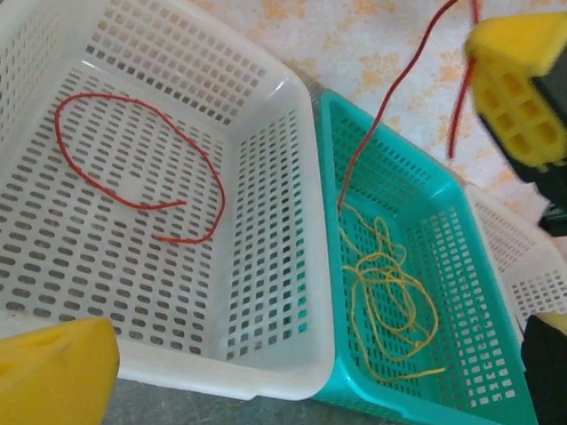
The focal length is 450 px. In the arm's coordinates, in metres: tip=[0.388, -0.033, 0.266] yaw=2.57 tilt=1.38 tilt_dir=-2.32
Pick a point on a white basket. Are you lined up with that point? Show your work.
White basket: at (224, 315)
Going straight down, the gripper lands: below the picture
Gap right in the picture ≈ 0.099 m
Gap up in the picture ≈ 0.154 m
Picture right, in the arm's axes = (cos(yaw), sin(yaw)) = (cos(2.57), sin(2.57)) = (-0.841, 0.541)
Picture up, in the arm's axes = (-sin(yaw), cos(yaw)) = (-0.541, -0.841)
Move = gap right * picture right + gap up * picture up = 0.099 * (-0.841, 0.541) + 0.154 * (-0.541, -0.841) = (-0.167, -0.076) m
Goal = tip + move = (0.388, -0.033) + (-0.167, -0.076) = (0.221, -0.109) m
Distance to move = sqrt((-0.167)^2 + (-0.076)^2) = 0.183 m
Lined up (within 0.02 m)? 0.183 >= 0.02, so no
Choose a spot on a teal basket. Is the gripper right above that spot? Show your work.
Teal basket: at (479, 398)
Going straight down, the gripper lands: below the picture
Gap right in the picture ≈ 0.378 m
Gap up in the picture ≈ 0.149 m
Picture right, in the arm's axes = (cos(yaw), sin(yaw)) = (cos(2.57), sin(2.57)) = (-0.841, 0.541)
Picture up, in the arm's axes = (-sin(yaw), cos(yaw)) = (-0.541, -0.841)
Move = gap right * picture right + gap up * picture up = 0.378 * (-0.841, 0.541) + 0.149 * (-0.541, -0.841) = (-0.399, 0.079) m
Goal = tip + move = (0.388, -0.033) + (-0.399, 0.079) = (-0.011, 0.046) m
Distance to move = sqrt((-0.399)^2 + 0.079^2) = 0.407 m
Lined up (within 0.02 m)? 0.407 >= 0.02, so no
